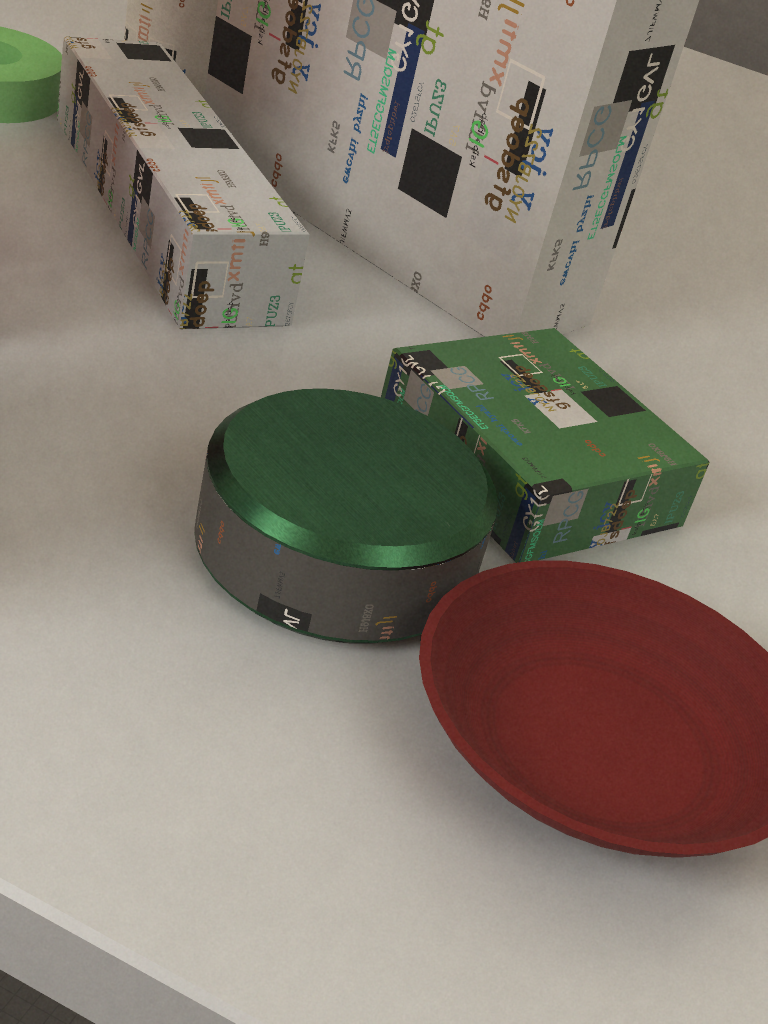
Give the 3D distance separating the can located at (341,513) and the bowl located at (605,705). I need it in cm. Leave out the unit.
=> 9.0
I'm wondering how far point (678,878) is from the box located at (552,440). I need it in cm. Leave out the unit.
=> 15.3
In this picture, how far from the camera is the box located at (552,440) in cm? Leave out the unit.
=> 45.2
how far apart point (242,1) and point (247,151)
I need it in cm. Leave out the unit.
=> 6.2
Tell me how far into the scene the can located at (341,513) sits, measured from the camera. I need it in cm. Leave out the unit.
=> 38.4
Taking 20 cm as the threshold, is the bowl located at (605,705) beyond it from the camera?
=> Yes
